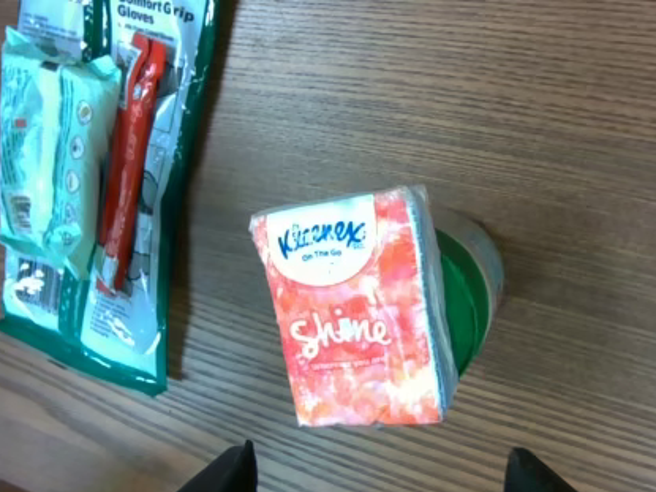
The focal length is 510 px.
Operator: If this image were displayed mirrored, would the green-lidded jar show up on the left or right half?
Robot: left
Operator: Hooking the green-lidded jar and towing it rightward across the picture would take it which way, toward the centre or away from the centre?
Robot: away from the centre
